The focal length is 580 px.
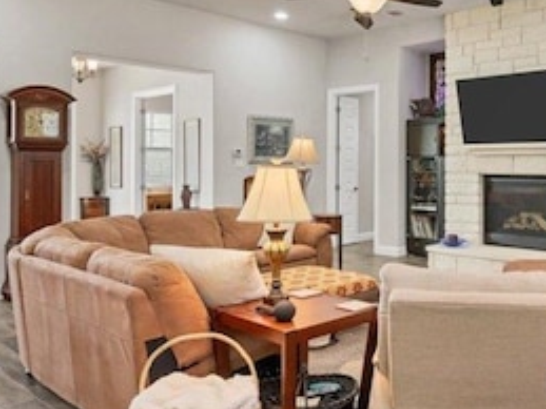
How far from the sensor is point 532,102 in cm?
591

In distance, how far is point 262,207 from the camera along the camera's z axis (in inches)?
121

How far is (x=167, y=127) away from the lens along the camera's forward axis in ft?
34.5

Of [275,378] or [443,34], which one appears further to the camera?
[443,34]

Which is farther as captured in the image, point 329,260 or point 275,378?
point 329,260

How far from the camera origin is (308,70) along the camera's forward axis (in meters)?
8.48

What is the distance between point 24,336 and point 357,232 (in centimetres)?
600

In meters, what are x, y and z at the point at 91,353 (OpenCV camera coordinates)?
(-0.82, 0.70, 3.20)

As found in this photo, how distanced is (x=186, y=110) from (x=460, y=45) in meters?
3.84

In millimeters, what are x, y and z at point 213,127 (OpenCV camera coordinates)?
(-665, -986, 7595)

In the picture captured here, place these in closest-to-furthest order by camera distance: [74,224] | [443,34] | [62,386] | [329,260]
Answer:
[62,386] → [74,224] → [329,260] → [443,34]

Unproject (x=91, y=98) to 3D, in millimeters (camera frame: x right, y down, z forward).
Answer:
(-3012, -1918, 11067)

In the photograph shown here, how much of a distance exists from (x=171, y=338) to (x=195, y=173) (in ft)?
18.1

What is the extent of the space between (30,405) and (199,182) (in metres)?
4.63

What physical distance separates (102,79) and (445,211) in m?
6.78

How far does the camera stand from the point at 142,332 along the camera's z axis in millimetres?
2832

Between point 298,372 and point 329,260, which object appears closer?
point 298,372

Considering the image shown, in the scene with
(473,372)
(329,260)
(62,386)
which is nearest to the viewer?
(473,372)

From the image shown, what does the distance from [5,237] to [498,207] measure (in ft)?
16.8

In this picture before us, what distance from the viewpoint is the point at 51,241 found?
374cm

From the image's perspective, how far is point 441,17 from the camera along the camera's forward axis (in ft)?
23.4

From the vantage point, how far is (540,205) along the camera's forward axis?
621 centimetres

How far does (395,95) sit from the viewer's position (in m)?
7.84
